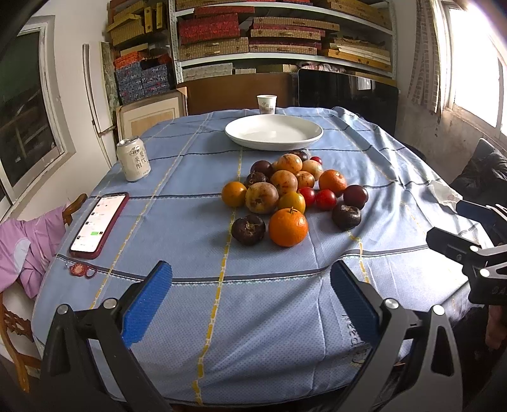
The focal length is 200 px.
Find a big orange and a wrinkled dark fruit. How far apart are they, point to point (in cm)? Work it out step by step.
Big orange: at (287, 229), depth ≈ 20.8 cm
Wrinkled dark fruit: at (249, 229), depth ≈ 22.6 cm
Difference in the image plane ≈ 4.2 cm
Depth difference = 22.6 − 20.8 = 1.8 cm
Total distance = √(difference in the image plane² + depth difference²) = √(4.2² + 1.8²) = 4.6 cm
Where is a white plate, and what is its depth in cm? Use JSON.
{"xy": [261, 132], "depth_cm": 52.1}
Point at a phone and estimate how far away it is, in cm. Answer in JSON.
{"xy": [88, 242], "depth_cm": 22.9}
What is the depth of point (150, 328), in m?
0.141
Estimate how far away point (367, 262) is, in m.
0.184
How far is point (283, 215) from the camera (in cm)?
21.5
